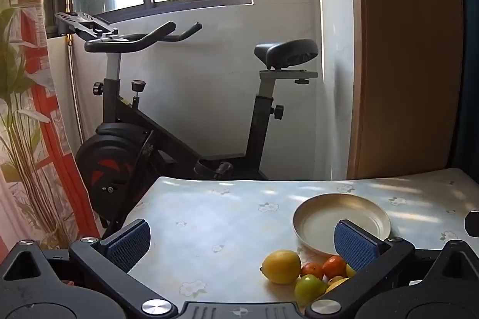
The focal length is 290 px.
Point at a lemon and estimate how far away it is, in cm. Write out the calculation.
Pixel: (281, 266)
Endpoints: (260, 267), (301, 267)
Size in the image = 301 - 260 = 41 px
True size: about 6.3 cm
Depth = focal length * true size / size in the image = 290 * 6.3 / 41 = 44.6 cm
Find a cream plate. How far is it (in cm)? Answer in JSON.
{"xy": [318, 216], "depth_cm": 57.6}
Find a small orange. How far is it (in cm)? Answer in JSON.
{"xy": [311, 268], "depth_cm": 41.9}
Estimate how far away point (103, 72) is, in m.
1.249
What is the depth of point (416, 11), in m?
0.538
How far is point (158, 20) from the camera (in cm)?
115.4
